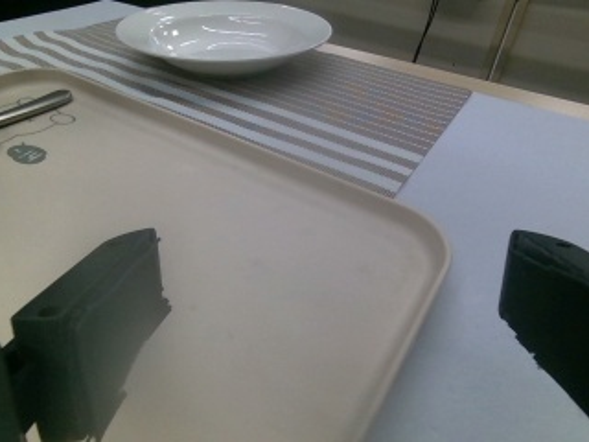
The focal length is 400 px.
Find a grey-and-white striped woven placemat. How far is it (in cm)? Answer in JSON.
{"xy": [352, 116], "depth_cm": 32.2}
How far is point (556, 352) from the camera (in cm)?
8.2
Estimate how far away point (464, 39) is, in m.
1.27
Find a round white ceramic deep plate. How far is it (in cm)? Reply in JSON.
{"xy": [218, 37], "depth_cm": 44.1}
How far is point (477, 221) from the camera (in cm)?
23.1
